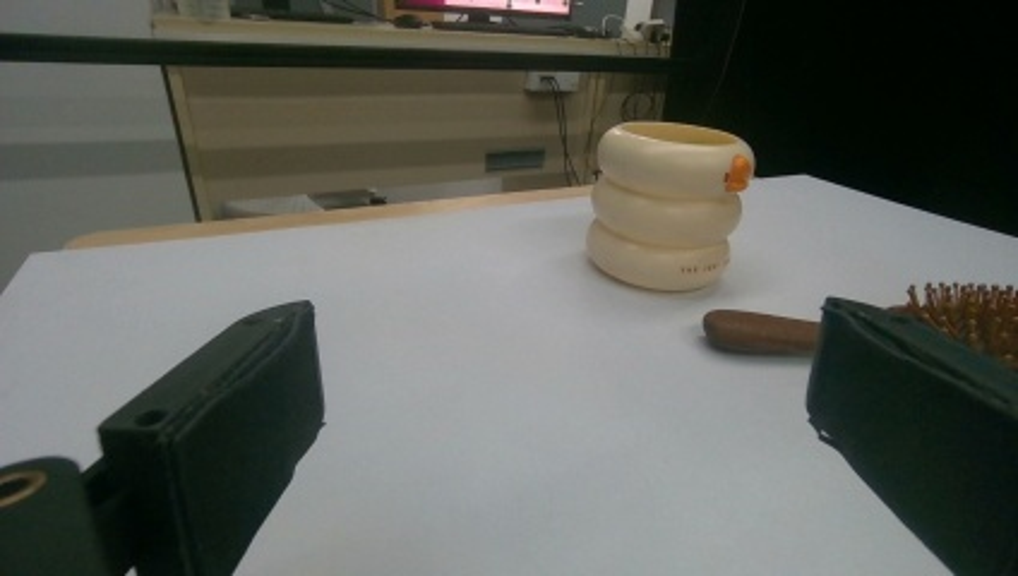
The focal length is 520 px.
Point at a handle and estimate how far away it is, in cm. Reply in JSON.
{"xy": [747, 332], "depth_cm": 28.6}
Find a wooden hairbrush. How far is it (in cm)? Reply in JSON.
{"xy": [971, 310], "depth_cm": 28.8}
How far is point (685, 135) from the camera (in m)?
0.377
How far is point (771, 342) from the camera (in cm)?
28.6
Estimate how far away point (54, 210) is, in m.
1.164
